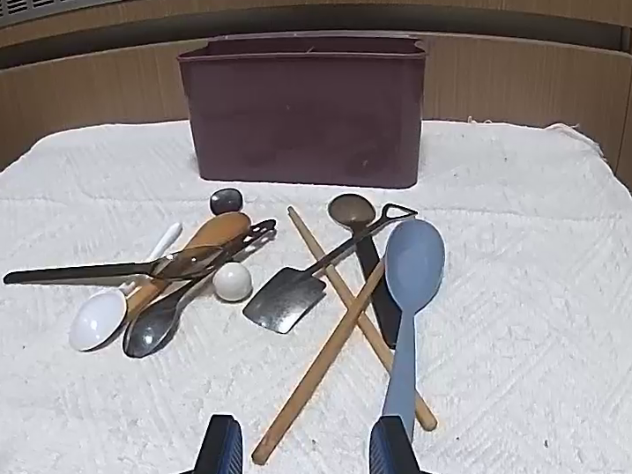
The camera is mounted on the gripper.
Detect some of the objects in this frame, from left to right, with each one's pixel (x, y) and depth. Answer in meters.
white spoon: [102, 314]; 0.286 m
wooden spoon: [219, 230]; 0.350 m
white ball: [232, 282]; 0.296 m
metal spatula: [278, 306]; 0.295 m
wooden stick: [301, 396]; 0.237 m
purple plastic bin: [341, 110]; 0.379 m
metal ladle: [353, 211]; 0.376 m
blue spoon: [414, 251]; 0.303 m

